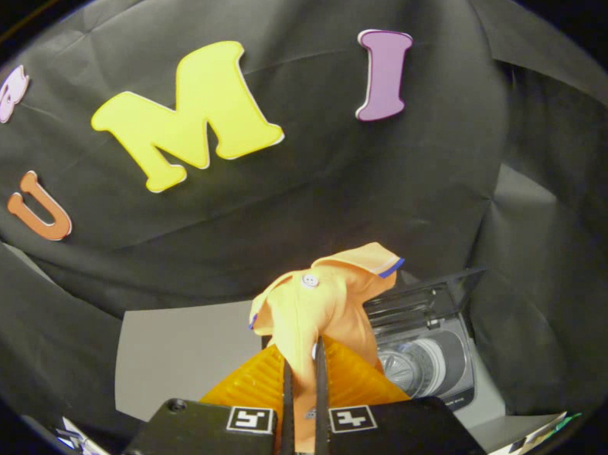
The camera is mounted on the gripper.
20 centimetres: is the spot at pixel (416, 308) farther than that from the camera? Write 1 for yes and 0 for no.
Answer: 1
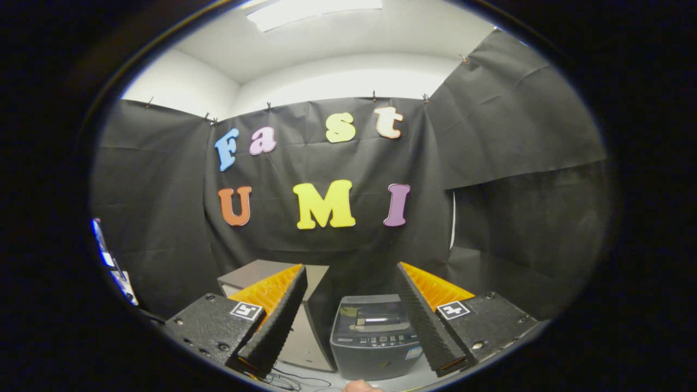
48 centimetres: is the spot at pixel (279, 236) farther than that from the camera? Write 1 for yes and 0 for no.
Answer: 1
